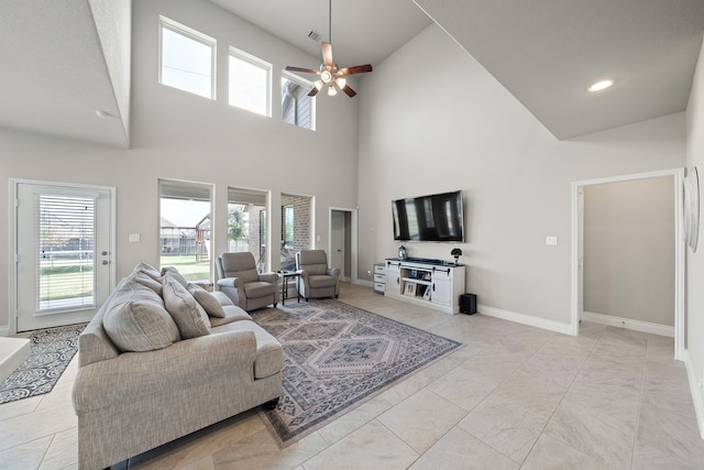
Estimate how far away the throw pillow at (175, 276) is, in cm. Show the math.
Endpoints: (161, 270), (188, 283)
Physical size ≈ 36.5 cm
Size in the image = √((188 - 161)² + (283 - 270)²) = 30 px
Focal length ≈ 270 px
Distance from the camera = focal length · physical size / size in the image = 270 · 36.5 / 30 = 328.5 cm
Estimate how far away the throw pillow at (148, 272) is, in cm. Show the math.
Endpoints: (133, 269), (161, 277)
Physical size ≈ 32.0 cm
Size in the image = √((161 - 133)² + (277 - 269)²) = 29 px
Distance from the camera = focal length · physical size / size in the image = 270 · 32.0 / 29 = 297.9 cm
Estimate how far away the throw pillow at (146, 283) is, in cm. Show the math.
Endpoints: (132, 274), (162, 290)
Physical size ≈ 31.3 cm
Size in the image = √((162 - 132)² + (290 - 274)²) = 34 px
Distance from the camera = focal length · physical size / size in the image = 270 · 31.3 / 34 = 248.6 cm
